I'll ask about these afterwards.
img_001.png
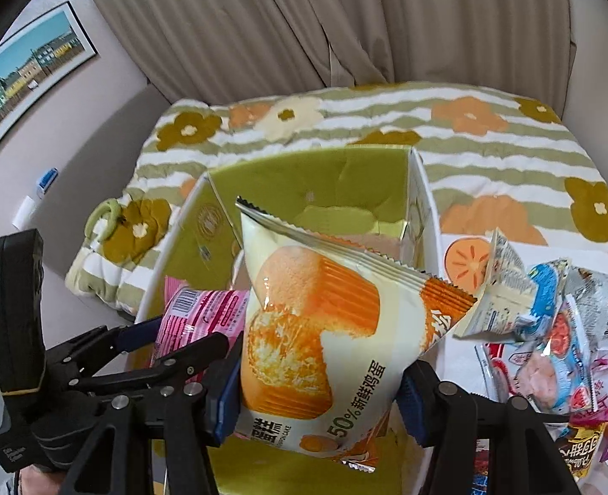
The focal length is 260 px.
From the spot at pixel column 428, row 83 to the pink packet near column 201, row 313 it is 46 inches.
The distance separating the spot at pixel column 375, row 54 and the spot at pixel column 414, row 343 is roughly 51 inches.
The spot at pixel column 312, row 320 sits 3 inches from the camera.
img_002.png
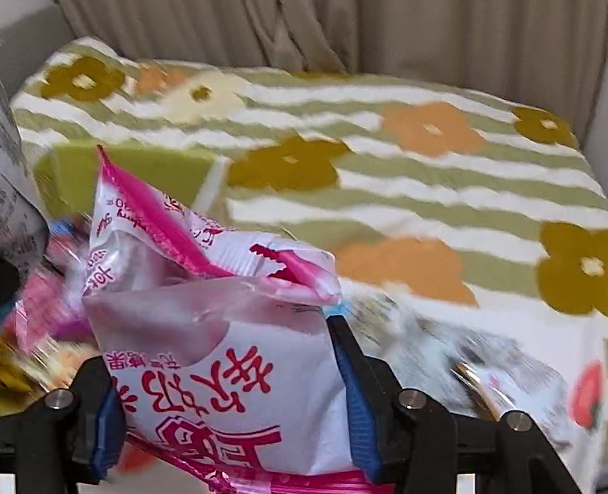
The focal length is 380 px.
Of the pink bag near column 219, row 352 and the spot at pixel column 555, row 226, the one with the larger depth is the spot at pixel column 555, row 226.
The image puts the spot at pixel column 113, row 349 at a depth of 3 inches.
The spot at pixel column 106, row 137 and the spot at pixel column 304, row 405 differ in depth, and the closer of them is the spot at pixel column 304, row 405.
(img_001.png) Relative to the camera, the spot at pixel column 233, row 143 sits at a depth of 39 inches.
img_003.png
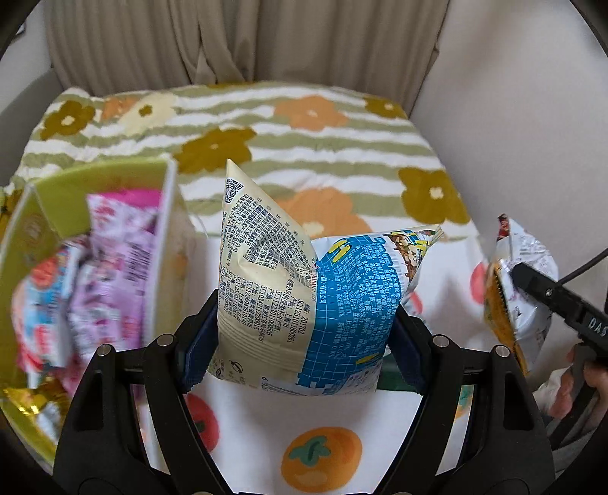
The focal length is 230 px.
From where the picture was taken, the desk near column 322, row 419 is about 8 inches away.
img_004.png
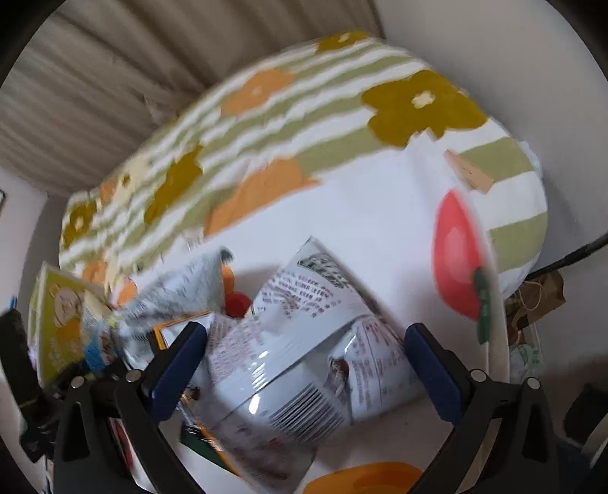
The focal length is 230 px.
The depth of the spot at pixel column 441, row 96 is 13 inches.
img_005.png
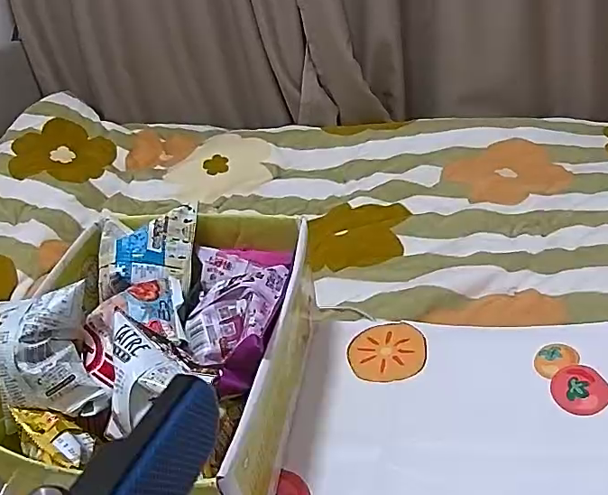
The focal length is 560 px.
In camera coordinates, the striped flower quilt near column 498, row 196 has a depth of 41 inches.
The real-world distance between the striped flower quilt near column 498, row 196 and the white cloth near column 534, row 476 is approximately 30 inches.
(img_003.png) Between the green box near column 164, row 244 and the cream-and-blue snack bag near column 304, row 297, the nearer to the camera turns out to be the cream-and-blue snack bag.
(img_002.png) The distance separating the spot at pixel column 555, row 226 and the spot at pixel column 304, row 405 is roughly 31 inches.
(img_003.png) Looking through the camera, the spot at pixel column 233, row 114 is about 31 inches away.
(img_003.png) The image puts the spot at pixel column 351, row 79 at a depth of 43 inches.
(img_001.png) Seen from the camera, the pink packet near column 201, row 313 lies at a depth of 7 inches.
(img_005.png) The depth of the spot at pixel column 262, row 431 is 15 inches.
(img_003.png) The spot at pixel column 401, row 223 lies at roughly 24 inches from the camera.
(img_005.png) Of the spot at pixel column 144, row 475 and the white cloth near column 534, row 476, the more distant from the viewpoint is the white cloth near column 534, row 476.
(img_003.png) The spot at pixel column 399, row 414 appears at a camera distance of 8 inches.
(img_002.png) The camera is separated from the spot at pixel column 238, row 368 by 3 inches.
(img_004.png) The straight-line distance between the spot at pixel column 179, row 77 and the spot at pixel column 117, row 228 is 28 inches.
